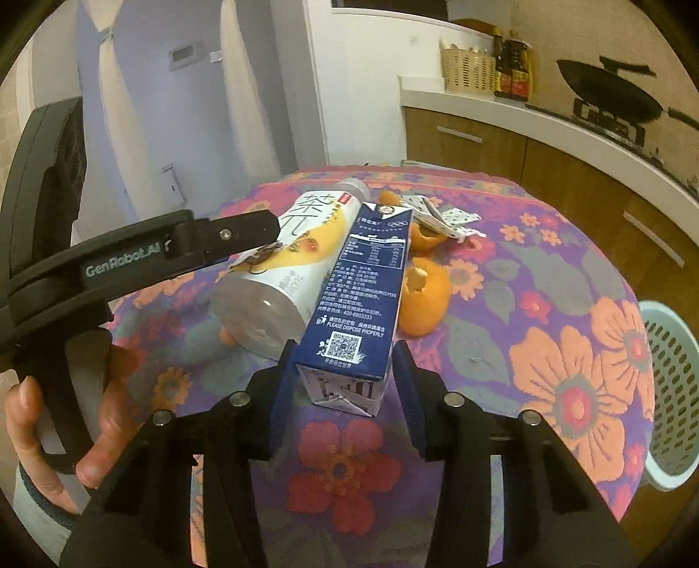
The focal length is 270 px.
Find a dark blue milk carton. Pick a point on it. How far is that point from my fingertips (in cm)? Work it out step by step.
Where the fingertips would meet: pixel (350, 358), depth ≈ 12.9 cm
Dark blue milk carton: pixel (343, 354), depth ≈ 10.6 cm
Ahead = object depth − fingertip depth = 10.6 − 12.9 = -2.3 cm
Right of the fingertips ≈ -0.3 cm
Down from the fingertips ≈ -0.8 cm
Distance = √(ahead² + right² + down²) = √((-2.3)² + (-0.3)² + (-0.8)²) = 2.5 cm
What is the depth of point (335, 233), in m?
0.172
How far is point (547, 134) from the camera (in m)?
0.315
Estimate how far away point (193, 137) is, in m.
1.463
